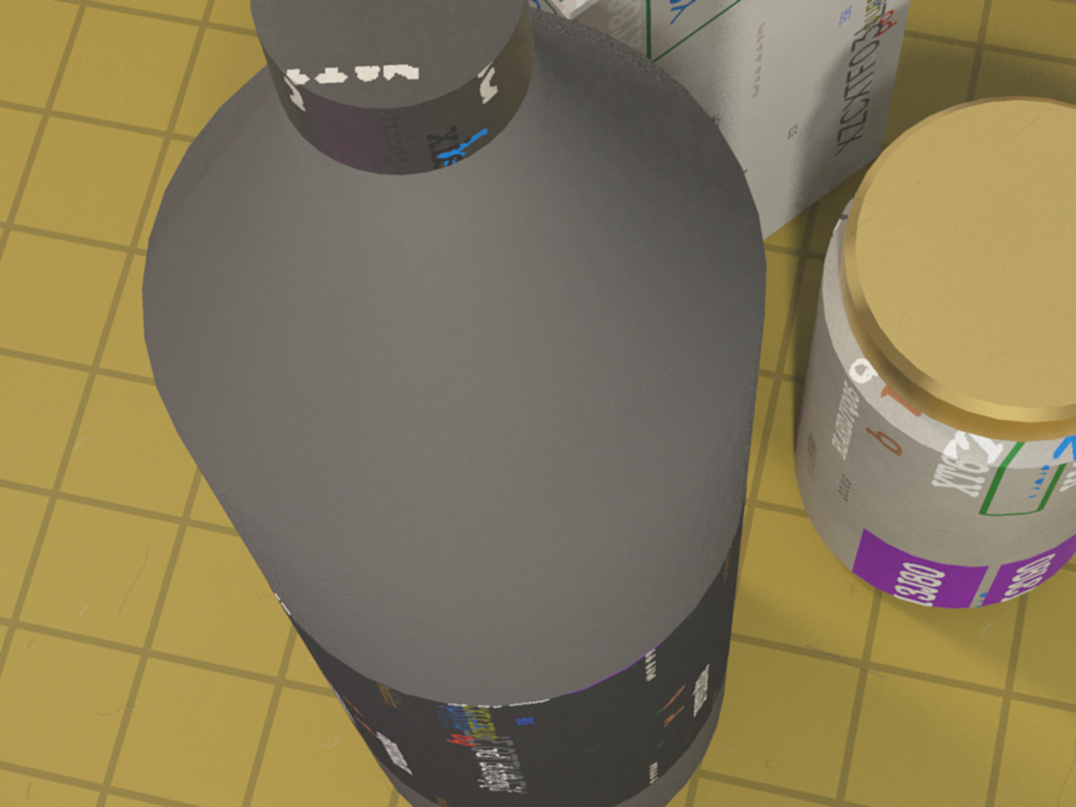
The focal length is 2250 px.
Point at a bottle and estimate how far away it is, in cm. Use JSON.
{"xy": [475, 386], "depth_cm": 27.9}
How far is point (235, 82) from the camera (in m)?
0.593
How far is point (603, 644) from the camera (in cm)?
35.3
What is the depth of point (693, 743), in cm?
48.9
